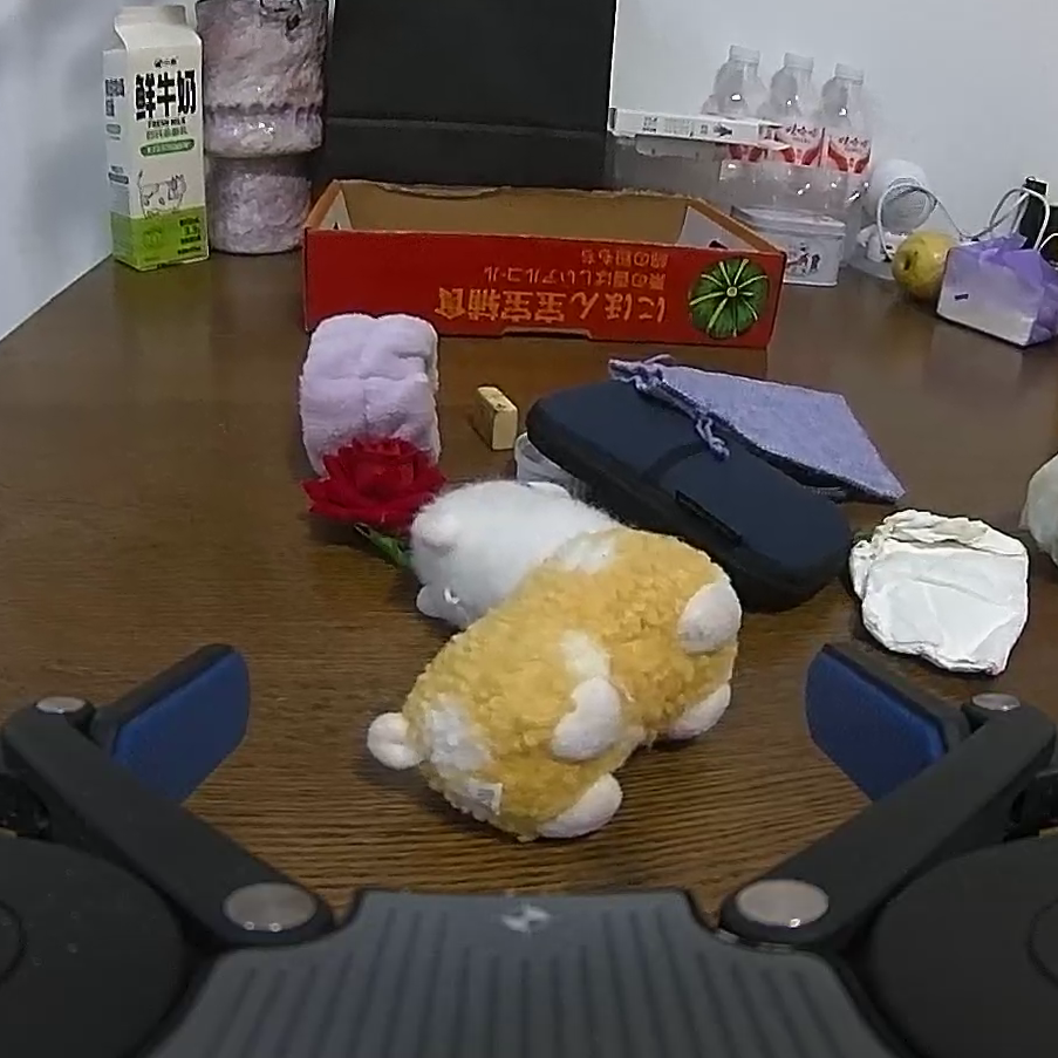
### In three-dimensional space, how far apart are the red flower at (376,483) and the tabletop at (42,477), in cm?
Approximately 17.7 cm.

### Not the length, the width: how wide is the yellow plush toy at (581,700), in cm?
Approximately 5.2 cm.

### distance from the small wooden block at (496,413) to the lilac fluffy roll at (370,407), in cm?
Approximately 8.2 cm.

